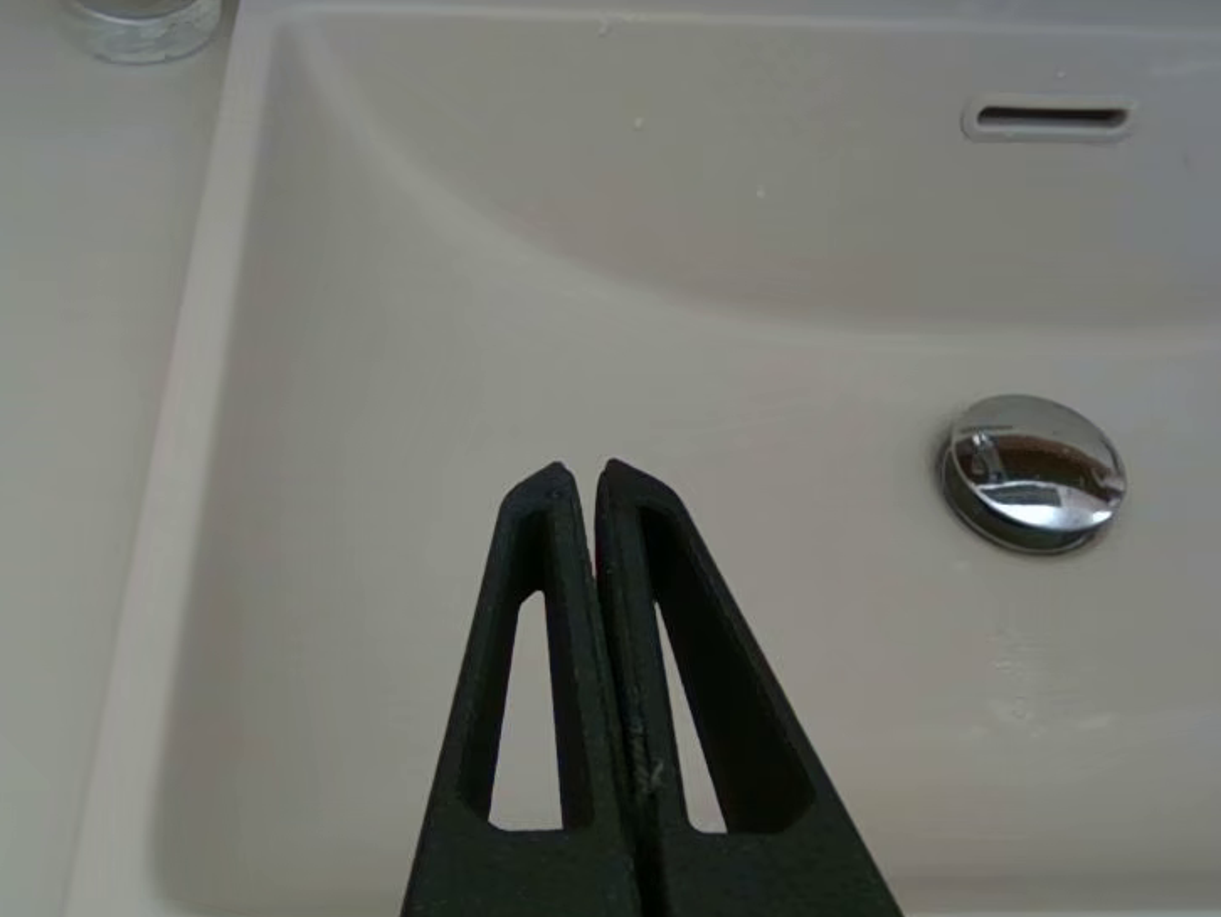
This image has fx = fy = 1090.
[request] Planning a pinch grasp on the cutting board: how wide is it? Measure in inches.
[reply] no cutting board in this image
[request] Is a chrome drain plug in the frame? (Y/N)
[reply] Y
